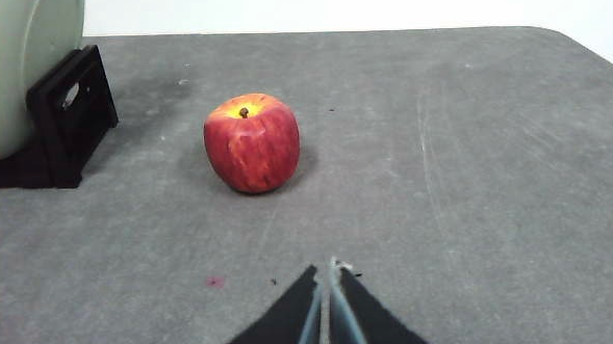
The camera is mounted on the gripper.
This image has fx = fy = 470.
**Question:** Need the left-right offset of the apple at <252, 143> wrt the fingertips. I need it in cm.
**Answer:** 5.6 left

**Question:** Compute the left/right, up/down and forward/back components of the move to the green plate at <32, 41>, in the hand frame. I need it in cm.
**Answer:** 20.7 left, 4.7 up and 22.5 forward

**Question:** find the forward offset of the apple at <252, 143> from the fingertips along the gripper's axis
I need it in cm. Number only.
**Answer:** 20.6

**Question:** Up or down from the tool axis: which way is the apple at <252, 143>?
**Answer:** down

